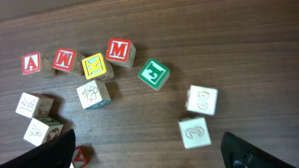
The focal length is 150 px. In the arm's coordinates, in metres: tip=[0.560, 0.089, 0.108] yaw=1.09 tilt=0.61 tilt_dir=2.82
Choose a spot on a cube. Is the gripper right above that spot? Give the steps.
Cube: at (30, 63)
Going straight down, the gripper lands at: (158, 123)
Offset right in the picture: about -0.187 m
Offset up in the picture: about 0.085 m
Picture right, in the arm's axes = (cos(yaw), sin(yaw)) = (cos(1.09), sin(1.09)) = (0.462, 0.887)
Picture up, in the arm's axes = (-sin(yaw), cos(yaw)) = (-0.887, 0.462)
Move = offset right * picture right + offset up * picture up = -0.187 * (0.462, 0.887) + 0.085 * (-0.887, 0.462) = (-0.162, -0.127) m
New position = tip + move = (0.560, 0.089) + (-0.162, -0.127) = (0.398, -0.038) m
Length of the move = sqrt((-0.162)^2 + (-0.127)^2) = 0.206 m
Lined up (within 0.02 m)? 0.206 >= 0.02, so no
